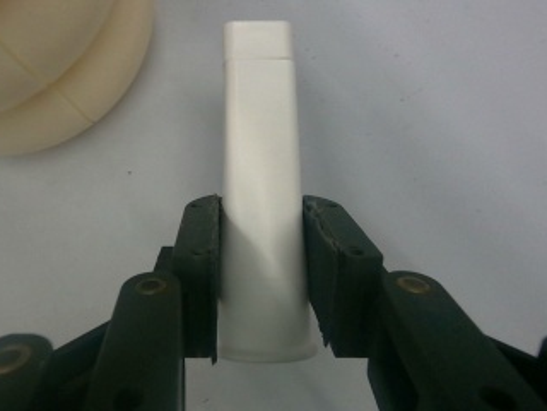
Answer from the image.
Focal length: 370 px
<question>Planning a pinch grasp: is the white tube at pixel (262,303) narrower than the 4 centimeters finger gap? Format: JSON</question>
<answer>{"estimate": true}</answer>
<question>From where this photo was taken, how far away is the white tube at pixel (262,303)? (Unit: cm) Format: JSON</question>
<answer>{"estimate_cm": 9}</answer>
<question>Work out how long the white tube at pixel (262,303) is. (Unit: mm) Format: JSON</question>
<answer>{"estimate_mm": 82}</answer>
